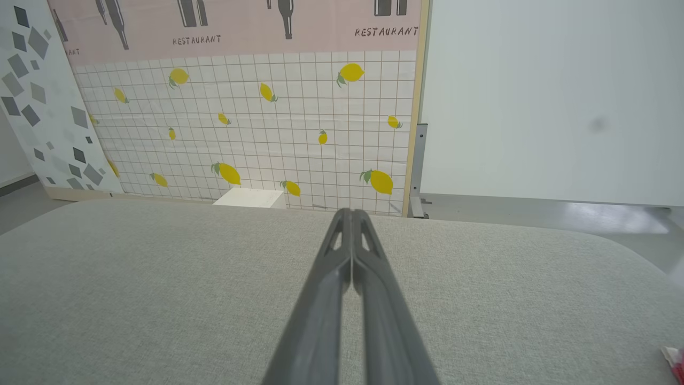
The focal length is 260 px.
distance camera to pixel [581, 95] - 859 mm
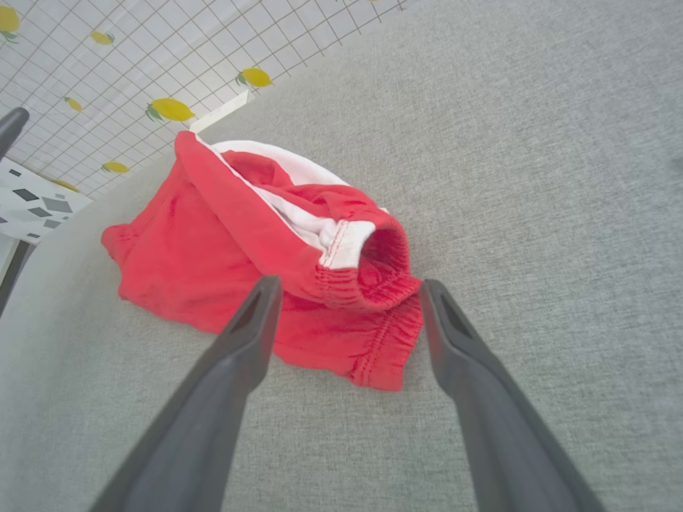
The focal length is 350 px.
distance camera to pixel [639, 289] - 133 mm
